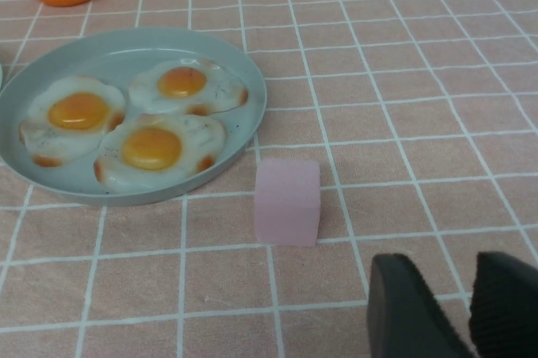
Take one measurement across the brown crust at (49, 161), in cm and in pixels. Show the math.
Real size ≈ 2.0 cm
Opposite edges: (32, 159), (62, 164)
Size in pixels = √((62 - 32)² + (164 - 159)²) = 30 px
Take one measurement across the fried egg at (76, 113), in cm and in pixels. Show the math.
Real size ≈ 7.9 cm
Opposite edges: (28, 152), (112, 86)
Size in pixels = √((112 - 28)² + (152 - 86)²) = 107 px
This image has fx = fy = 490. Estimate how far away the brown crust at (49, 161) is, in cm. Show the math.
Depth = focal length × real size / size in pixels = 490 × 2.0 / 30 = 32.7 cm
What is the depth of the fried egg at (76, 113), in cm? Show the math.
Depth = focal length × real size / size in pixels = 490 × 7.9 / 107 = 36.2 cm
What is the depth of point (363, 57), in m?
0.401
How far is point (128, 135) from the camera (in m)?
0.330
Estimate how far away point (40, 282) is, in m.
0.262
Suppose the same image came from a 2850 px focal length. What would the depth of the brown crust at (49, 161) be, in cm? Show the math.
Depth = focal length × real size / size in pixels = 2850 × 2.0 / 30 = 190.0 cm
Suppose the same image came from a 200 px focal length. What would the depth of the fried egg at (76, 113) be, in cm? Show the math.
Depth = focal length × real size / size in pixels = 200 × 7.9 / 107 = 14.8 cm
